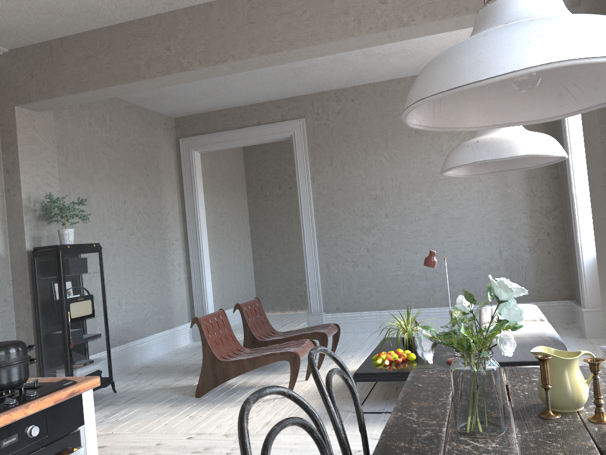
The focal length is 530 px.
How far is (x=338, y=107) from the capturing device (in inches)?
281

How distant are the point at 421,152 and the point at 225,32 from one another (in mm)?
3352

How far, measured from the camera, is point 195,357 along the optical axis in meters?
6.58

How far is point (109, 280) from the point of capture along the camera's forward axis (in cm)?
627

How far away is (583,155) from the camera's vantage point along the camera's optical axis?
5.42m

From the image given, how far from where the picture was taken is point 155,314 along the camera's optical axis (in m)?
7.04

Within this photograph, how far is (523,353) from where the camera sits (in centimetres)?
361

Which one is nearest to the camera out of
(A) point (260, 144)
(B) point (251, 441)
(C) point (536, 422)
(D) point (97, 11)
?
(C) point (536, 422)

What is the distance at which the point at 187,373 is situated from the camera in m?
5.75

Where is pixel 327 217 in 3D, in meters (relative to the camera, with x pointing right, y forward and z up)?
(0.34, 7.20, 0.14)

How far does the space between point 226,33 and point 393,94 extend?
317 cm

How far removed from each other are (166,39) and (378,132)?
3.30m

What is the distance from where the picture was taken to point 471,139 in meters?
1.60

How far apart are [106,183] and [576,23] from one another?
634 centimetres

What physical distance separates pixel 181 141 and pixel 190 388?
13.1 feet

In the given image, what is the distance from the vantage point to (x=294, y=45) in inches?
162

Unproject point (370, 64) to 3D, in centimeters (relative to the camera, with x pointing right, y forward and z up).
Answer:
(81, 625, 193)

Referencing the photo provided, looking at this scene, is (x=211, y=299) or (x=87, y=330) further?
(x=211, y=299)

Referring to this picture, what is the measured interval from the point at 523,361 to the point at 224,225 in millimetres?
6321

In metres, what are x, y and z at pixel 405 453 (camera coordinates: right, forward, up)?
(0.26, 1.32, -0.57)

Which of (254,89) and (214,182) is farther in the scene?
(214,182)

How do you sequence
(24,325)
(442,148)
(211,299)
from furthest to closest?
(211,299)
(442,148)
(24,325)

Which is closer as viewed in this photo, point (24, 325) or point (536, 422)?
point (536, 422)
